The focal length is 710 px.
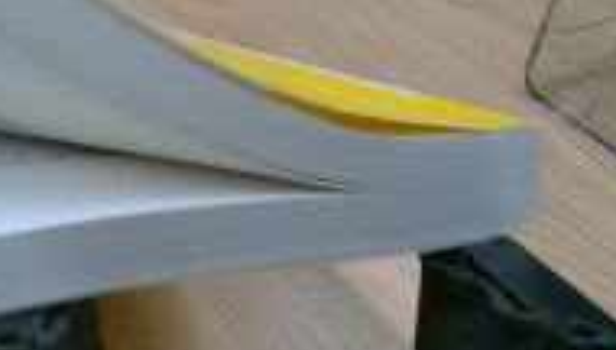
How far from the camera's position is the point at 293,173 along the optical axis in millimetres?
89

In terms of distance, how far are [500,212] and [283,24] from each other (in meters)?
0.221

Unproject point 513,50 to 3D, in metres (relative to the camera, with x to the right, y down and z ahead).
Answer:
(0.082, -0.050, 0.306)

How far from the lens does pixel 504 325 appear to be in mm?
81

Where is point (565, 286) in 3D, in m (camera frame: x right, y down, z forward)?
(0.029, 0.013, 0.084)

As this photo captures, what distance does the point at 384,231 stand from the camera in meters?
0.093

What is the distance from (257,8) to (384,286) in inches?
6.16

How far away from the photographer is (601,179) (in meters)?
0.251

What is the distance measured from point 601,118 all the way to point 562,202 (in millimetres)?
51

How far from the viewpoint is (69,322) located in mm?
76

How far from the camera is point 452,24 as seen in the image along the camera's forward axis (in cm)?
31.8

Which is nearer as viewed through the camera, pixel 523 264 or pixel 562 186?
pixel 523 264

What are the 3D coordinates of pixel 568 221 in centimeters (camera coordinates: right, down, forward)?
(8.0, 1.5, 23.4)

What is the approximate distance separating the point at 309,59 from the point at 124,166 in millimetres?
200

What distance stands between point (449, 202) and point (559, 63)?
0.207 m

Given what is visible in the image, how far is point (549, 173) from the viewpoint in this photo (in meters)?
0.250

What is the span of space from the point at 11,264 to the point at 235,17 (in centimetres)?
24.0

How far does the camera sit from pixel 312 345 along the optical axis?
0.186m

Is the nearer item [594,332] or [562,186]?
[594,332]

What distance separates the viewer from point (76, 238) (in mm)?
79
